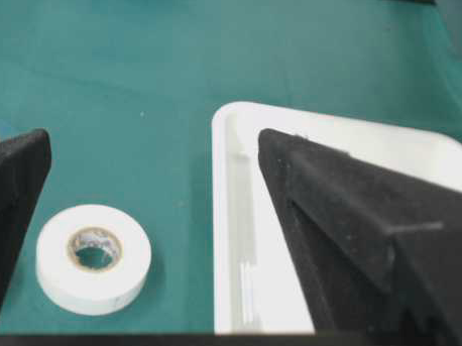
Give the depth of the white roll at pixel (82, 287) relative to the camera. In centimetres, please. 40.4
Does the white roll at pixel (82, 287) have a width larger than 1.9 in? yes
